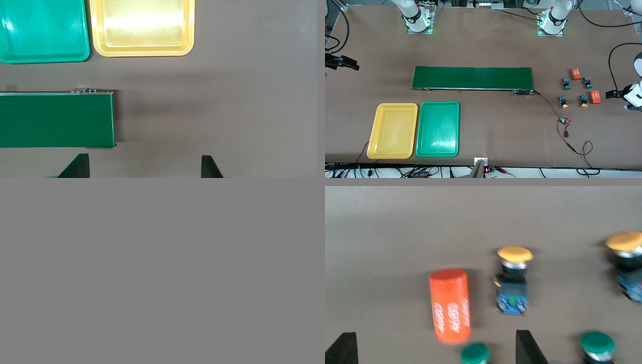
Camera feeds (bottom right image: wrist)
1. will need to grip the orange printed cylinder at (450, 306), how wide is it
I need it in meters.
I'd estimate 0.046m.
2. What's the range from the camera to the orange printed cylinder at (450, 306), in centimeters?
Depth: 31.9cm.
